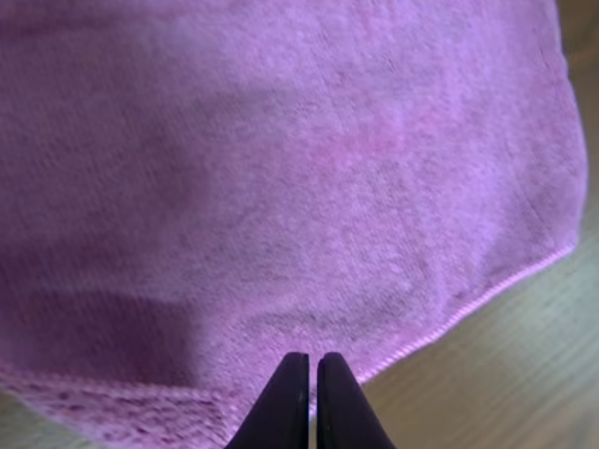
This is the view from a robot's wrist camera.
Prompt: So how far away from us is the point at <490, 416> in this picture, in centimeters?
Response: 21.2cm

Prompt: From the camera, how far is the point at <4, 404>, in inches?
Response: 5.0in

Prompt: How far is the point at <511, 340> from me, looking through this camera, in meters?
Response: 0.222m

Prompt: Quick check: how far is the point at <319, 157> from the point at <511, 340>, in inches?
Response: 5.4in

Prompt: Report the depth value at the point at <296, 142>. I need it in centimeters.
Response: 16.5cm

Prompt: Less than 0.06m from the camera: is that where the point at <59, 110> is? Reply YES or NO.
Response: NO

